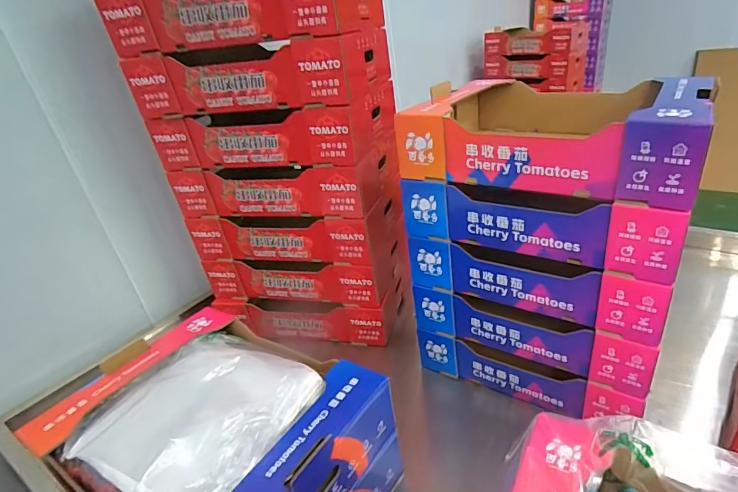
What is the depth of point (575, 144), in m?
0.610
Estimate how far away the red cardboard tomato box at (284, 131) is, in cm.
85.4
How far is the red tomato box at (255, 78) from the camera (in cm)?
80.8
